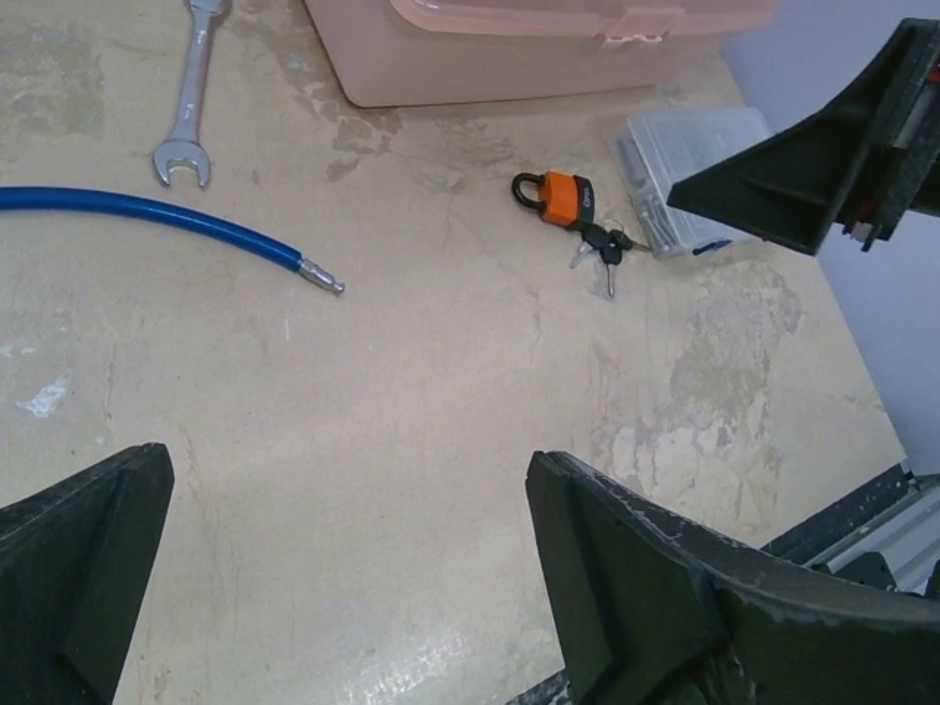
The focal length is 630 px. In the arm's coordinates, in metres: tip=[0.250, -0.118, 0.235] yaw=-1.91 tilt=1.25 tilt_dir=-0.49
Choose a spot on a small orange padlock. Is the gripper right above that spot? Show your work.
Small orange padlock: at (564, 201)
Going straight down, the gripper lands at: (194, 541)
Offset right in the picture ≈ 0.264 m
Offset up in the picture ≈ 0.276 m
Picture right, in the arm's axes = (cos(yaw), sin(yaw)) = (cos(-1.91), sin(-1.91)) = (-0.333, -0.943)
Picture up, in the arm's axes = (-sin(yaw), cos(yaw)) = (0.943, -0.333)
Move = offset right × picture right + offset up × picture up = 0.264 × (-0.333, -0.943) + 0.276 × (0.943, -0.333) = (0.172, -0.341) m
Target = tip + move = (0.250, -0.118) + (0.172, -0.341) = (0.422, -0.459) m
Distance to move = √(0.172² + (-0.341)²) = 0.382 m
Lined up (within 0.02 m)? 0.382 ≥ 0.02, so no
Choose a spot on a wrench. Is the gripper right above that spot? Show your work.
Wrench: at (178, 153)
Going straight down, the gripper lands at: (194, 541)
Offset right in the picture ≈ -0.036 m
Offset up in the picture ≈ 0.231 m
Picture right, in the arm's axes = (cos(yaw), sin(yaw)) = (cos(-1.91), sin(-1.91)) = (-0.333, -0.943)
Picture up, in the arm's axes = (-sin(yaw), cos(yaw)) = (0.943, -0.333)
Move = offset right × picture right + offset up × picture up = -0.036 × (-0.333, -0.943) + 0.231 × (0.943, -0.333) = (0.230, -0.043) m
Target = tip + move = (0.250, -0.118) + (0.230, -0.043) = (0.480, -0.161) m
Distance to move = √(0.230² + (-0.043)²) = 0.234 m
Lined up (within 0.02 m)? 0.234 ≥ 0.02, so no
